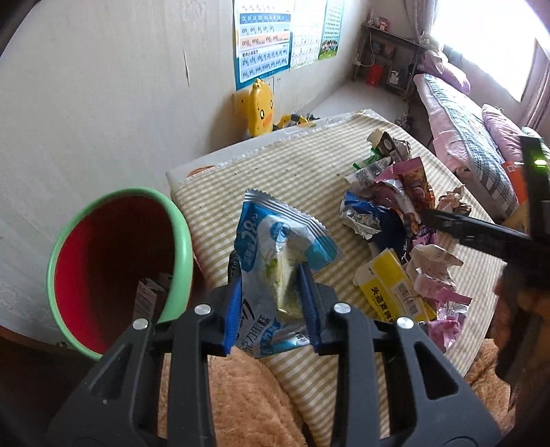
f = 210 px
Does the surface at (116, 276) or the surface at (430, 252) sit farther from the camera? the surface at (116, 276)
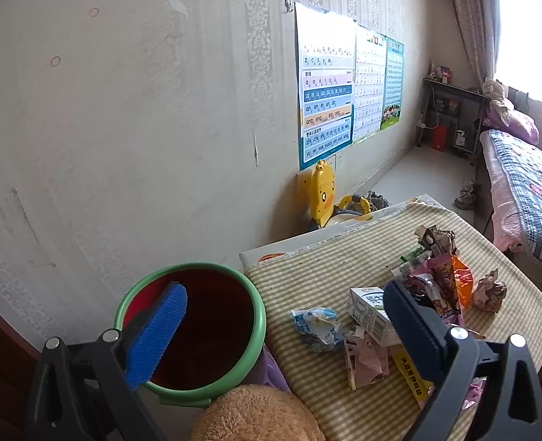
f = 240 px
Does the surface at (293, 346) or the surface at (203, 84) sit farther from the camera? the surface at (203, 84)
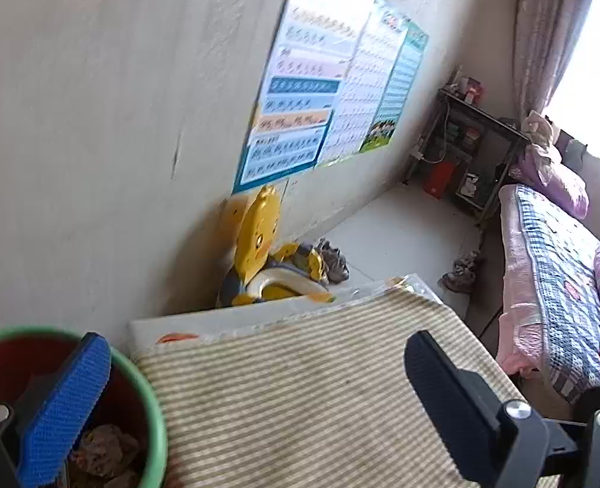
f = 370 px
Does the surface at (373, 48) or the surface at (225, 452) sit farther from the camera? the surface at (373, 48)
